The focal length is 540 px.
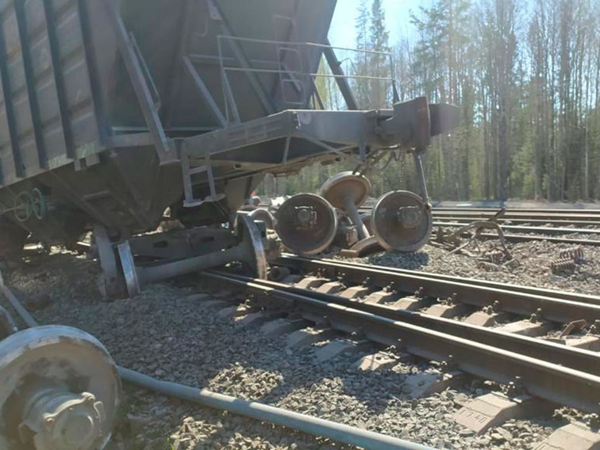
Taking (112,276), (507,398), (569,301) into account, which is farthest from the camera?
(112,276)

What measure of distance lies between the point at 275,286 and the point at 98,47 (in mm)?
3107

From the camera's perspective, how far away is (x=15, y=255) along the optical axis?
10186 millimetres

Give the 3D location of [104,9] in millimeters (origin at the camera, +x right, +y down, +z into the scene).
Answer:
(-1973, -2180, 5590)

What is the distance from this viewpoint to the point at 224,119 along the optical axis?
21.3 feet

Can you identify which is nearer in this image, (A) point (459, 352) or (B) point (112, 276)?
(A) point (459, 352)

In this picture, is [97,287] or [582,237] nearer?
[97,287]

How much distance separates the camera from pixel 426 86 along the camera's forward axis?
4004 cm

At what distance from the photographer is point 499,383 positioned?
3388 millimetres

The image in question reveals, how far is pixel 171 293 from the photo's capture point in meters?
6.39

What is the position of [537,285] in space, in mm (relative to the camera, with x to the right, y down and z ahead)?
(2757, 706, 6184)

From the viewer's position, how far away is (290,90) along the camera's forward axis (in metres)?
7.20

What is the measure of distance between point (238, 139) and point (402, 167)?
112ft

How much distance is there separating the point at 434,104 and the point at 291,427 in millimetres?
4391

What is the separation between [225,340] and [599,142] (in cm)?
3436

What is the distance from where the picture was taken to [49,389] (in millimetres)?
2530

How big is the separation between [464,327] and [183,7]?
14.9 ft

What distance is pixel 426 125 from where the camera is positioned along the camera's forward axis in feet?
18.8

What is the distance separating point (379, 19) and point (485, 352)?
4697 centimetres

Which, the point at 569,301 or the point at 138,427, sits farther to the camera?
the point at 569,301

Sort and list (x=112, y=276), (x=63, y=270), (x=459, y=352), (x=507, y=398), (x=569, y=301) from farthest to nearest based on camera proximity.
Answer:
(x=63, y=270), (x=112, y=276), (x=569, y=301), (x=459, y=352), (x=507, y=398)

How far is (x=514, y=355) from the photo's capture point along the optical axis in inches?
133

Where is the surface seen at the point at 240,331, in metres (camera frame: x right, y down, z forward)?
(-0.53, 0.96, 4.94)
